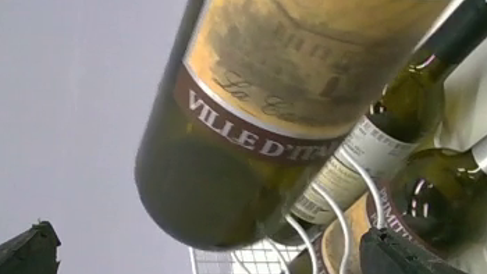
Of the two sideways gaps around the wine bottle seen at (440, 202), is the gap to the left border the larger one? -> Yes
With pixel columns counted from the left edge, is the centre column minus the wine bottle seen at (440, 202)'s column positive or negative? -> Negative
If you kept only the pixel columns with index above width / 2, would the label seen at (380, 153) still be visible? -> Yes
